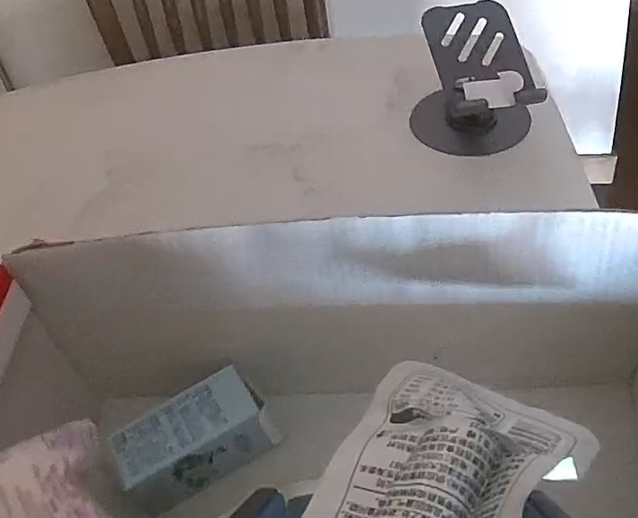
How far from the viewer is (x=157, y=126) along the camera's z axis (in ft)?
1.625

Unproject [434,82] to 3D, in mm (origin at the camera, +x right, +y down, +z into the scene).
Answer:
(78, -126, 466)

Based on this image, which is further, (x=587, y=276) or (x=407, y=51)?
(x=407, y=51)

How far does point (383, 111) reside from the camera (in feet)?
1.487

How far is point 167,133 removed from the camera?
487 millimetres

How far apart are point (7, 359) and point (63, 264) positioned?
44mm

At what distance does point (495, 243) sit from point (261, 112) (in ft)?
0.945

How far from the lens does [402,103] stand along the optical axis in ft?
1.500

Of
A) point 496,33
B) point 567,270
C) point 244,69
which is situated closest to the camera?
point 567,270

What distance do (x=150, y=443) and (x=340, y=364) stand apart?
87mm

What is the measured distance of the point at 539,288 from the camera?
0.797ft

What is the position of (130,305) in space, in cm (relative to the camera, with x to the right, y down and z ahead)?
(-7.8, 1.7, 27.4)

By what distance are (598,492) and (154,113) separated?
0.411 m

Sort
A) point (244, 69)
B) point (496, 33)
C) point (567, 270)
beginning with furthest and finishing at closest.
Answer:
point (244, 69), point (496, 33), point (567, 270)

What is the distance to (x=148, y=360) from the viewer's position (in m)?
0.299

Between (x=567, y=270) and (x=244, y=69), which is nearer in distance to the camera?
(x=567, y=270)

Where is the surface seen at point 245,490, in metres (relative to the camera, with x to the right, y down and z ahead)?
(-0.033, 0.098, 0.281)

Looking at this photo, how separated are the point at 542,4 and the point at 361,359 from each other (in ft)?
3.126

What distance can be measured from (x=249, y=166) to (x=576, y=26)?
852 millimetres

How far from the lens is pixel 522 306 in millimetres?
250

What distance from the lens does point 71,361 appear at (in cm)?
30.0

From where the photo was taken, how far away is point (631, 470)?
0.251 m

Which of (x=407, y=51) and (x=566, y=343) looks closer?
(x=566, y=343)
